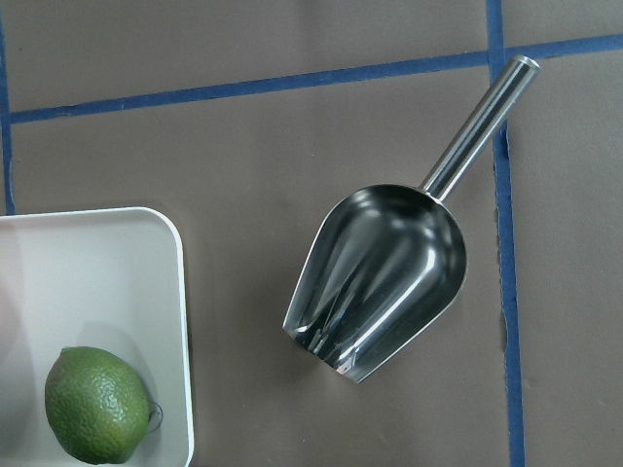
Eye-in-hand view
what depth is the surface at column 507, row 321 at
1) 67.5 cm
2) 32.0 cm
2
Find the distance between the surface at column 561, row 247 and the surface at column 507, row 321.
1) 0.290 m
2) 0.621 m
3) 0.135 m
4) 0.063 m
4
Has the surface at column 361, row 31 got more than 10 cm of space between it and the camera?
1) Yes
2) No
1
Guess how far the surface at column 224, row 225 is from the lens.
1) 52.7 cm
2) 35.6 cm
2
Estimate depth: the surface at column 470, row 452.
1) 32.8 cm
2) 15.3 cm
1
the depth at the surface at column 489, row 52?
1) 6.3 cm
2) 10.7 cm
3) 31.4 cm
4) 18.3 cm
3
